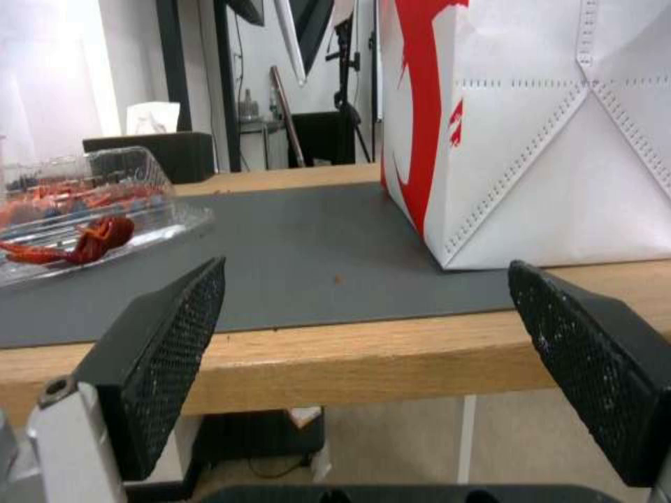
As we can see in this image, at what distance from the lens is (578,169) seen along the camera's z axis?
230 mm

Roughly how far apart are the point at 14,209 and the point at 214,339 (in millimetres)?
359

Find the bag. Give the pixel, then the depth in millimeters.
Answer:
[544,140], 224 millimeters

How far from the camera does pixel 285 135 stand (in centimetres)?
251.3

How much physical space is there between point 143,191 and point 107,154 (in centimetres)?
5.8

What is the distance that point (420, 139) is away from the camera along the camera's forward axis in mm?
266

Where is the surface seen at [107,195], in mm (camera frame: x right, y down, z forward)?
(-297, -56, 435)

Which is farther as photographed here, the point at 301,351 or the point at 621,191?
the point at 621,191

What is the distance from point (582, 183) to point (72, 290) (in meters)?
0.38

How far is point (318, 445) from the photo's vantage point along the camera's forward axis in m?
1.12

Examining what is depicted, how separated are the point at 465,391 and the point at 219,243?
25.2 cm

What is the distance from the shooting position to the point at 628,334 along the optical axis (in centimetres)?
7.8

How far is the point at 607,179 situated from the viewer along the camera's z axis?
23.2 centimetres

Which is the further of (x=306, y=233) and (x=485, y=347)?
(x=306, y=233)

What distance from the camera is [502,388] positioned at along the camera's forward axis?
0.18 metres

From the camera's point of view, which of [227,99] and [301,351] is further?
[227,99]

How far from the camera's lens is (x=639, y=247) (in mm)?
240

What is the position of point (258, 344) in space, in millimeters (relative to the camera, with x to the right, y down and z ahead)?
(-44, 38, 188)
